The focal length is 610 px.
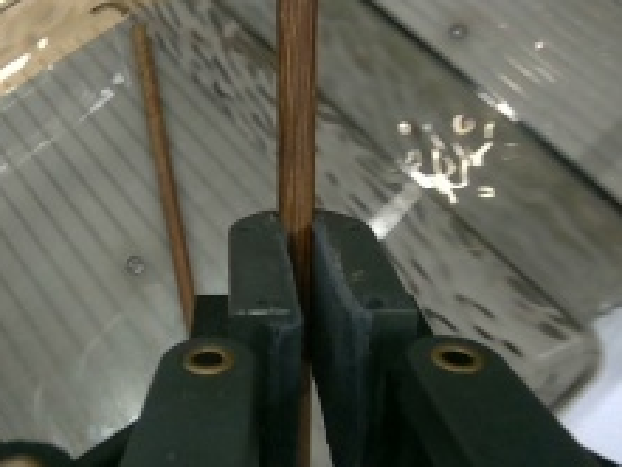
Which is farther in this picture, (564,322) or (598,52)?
(598,52)

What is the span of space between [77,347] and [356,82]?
151 millimetres

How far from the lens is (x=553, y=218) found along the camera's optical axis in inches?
8.14

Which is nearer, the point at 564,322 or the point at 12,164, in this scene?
the point at 564,322

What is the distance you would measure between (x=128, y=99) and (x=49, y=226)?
0.070 metres

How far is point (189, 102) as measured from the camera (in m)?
0.274

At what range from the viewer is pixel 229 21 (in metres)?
0.211

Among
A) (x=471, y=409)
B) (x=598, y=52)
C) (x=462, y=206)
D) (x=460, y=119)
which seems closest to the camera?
(x=471, y=409)

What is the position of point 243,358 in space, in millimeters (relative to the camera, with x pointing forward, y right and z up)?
(70, -8, -14)

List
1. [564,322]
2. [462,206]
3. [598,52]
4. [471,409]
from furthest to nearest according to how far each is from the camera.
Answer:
[598,52] > [462,206] > [564,322] > [471,409]

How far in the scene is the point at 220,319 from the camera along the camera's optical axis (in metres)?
0.086

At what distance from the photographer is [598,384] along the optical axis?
0.239 metres

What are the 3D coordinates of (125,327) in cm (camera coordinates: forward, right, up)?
(23.2, -7.3, -3.7)

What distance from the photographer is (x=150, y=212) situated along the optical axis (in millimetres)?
252

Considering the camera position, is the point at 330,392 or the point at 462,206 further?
the point at 462,206

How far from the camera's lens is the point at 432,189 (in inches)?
10.01

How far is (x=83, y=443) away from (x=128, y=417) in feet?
0.058

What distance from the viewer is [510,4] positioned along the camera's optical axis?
30.6 centimetres

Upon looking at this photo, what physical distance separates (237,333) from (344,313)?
1.4cm

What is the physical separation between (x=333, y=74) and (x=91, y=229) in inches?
4.72

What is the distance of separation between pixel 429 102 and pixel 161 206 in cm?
11.5

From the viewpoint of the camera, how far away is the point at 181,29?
25.0 centimetres

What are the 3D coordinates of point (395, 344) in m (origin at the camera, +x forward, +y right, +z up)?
(0.078, 0.010, -0.014)
